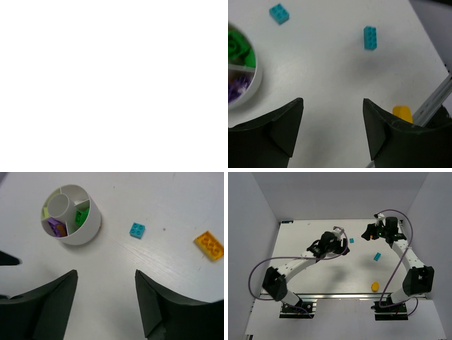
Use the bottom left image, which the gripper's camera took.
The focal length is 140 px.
Quick check: width of the square cyan brick located at (x=137, y=230), in centimeters? Roughly is fine. Reply in plain English.
The physical width of the square cyan brick located at (x=137, y=230) comes out to 4 centimeters.
